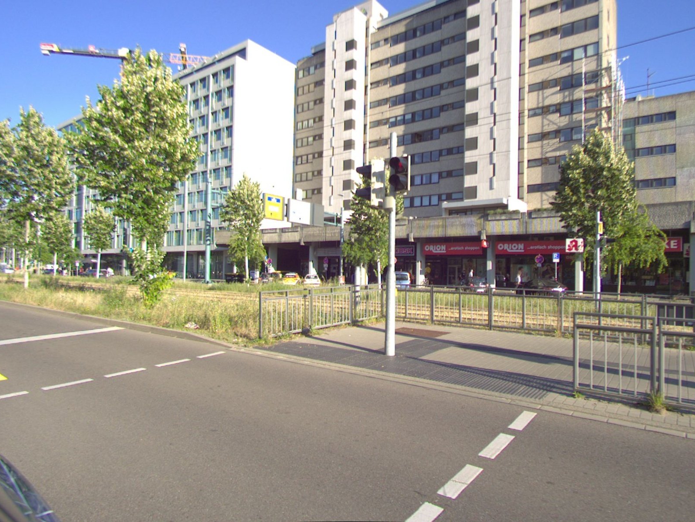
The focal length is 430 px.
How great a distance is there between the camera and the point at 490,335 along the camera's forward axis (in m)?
9.14

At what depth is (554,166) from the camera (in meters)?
46.3

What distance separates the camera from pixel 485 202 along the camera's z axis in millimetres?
43996

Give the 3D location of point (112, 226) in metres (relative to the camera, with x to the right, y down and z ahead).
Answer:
(-21.72, -3.11, 40.36)

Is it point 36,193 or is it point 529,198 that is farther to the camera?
point 529,198

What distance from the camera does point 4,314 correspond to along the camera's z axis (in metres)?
13.0

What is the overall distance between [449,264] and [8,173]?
4017cm

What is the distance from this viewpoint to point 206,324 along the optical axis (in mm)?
9602

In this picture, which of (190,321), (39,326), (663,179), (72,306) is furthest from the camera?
(663,179)

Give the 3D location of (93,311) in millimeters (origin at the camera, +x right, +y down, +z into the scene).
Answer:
(-7264, 1409, 12483)

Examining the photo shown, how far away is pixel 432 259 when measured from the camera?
48149 mm

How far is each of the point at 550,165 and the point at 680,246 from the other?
18.5m

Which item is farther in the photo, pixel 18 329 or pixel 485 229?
pixel 485 229

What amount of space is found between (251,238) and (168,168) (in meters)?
15.7

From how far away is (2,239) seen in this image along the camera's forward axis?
58.4 meters

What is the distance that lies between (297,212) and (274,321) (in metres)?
27.4

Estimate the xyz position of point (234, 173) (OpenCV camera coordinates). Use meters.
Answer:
(-15.87, -12.00, 61.21)

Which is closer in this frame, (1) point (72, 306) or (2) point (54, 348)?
(2) point (54, 348)

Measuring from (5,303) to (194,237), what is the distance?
172 feet

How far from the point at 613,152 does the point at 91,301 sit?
19232mm

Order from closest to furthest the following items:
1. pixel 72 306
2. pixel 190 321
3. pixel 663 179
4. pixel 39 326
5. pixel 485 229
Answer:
pixel 190 321
pixel 39 326
pixel 72 306
pixel 485 229
pixel 663 179

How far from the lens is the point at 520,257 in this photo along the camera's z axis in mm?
42405

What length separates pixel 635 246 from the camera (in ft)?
85.2
